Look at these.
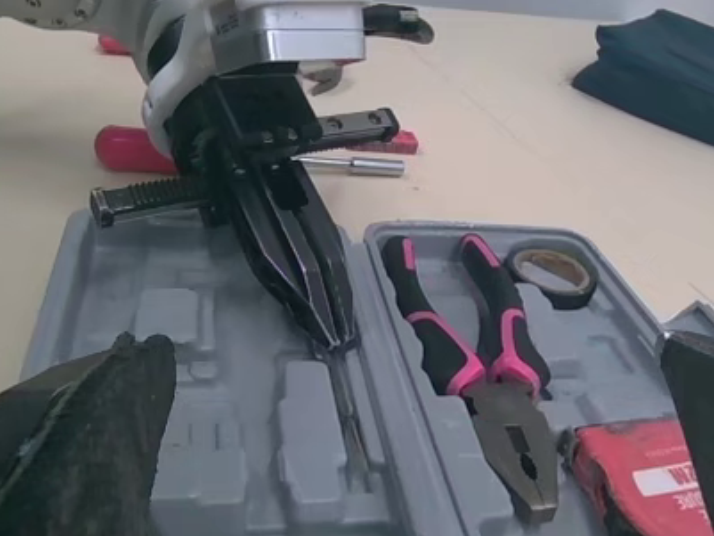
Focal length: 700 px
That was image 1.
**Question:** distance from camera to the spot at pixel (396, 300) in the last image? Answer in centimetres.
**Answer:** 29.4cm

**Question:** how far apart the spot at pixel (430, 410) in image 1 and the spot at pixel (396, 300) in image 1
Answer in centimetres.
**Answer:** 6.9cm

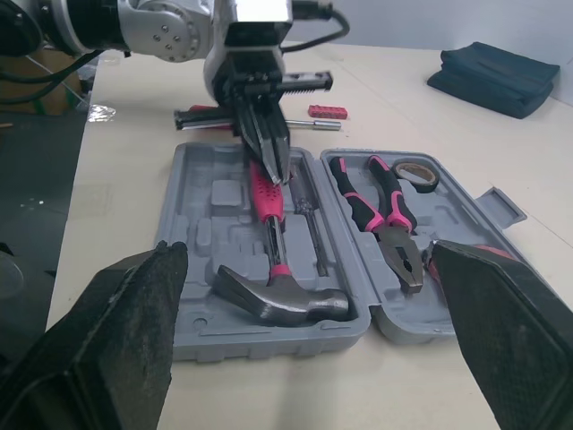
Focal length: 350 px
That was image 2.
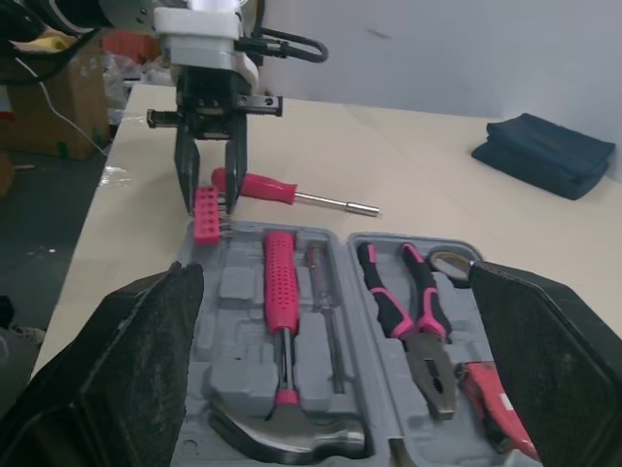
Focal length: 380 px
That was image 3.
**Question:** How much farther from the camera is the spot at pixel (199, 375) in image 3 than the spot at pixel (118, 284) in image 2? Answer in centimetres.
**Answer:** 13.5cm

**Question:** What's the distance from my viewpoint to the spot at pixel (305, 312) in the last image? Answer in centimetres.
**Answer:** 24.7cm

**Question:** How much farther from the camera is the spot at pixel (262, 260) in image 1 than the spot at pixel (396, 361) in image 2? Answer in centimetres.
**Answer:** 7.2cm

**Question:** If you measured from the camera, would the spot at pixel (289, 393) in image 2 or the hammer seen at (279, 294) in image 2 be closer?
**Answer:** the spot at pixel (289, 393) in image 2

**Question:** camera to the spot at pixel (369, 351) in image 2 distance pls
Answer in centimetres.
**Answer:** 18.9cm

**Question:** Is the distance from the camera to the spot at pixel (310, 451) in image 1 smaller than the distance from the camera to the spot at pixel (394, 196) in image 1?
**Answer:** yep

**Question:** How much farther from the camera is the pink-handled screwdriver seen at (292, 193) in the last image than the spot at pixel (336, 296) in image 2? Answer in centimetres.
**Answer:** 18.9cm

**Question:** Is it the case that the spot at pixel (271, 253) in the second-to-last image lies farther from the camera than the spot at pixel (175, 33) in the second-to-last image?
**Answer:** nope

